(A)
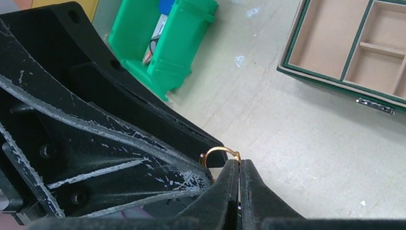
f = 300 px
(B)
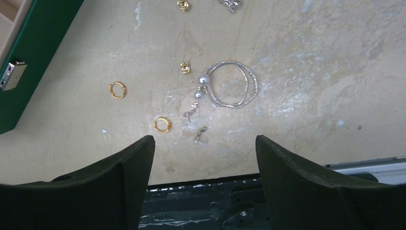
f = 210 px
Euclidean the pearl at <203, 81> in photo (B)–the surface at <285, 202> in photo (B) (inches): 7.1
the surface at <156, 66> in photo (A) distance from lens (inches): 17.2
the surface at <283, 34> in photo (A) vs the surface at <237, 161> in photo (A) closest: surface at <237, 161> in photo (A)
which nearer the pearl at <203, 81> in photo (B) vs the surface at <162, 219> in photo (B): pearl at <203, 81> in photo (B)
